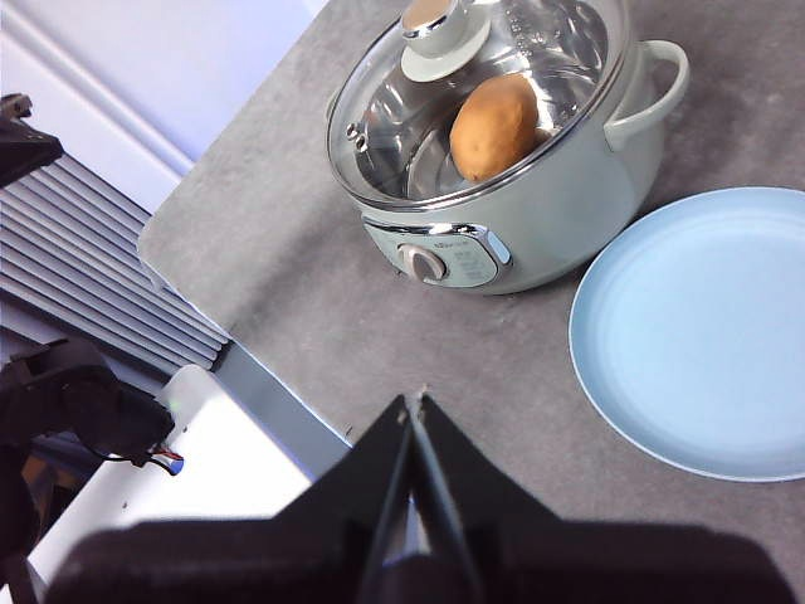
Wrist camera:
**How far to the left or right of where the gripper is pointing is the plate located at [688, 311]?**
18.9 centimetres right.

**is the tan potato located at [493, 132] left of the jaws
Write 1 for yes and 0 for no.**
0

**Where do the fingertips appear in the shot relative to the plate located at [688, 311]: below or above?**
Below.

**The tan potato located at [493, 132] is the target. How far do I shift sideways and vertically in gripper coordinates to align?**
6.3 centimetres right and 3.4 centimetres up.

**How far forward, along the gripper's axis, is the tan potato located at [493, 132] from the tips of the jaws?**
34.0 centimetres.

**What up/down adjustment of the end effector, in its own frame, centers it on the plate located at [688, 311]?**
7.5 centimetres down.

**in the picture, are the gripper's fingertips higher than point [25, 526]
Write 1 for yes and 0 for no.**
1.

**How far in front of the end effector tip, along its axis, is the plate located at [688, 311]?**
24.4 centimetres.

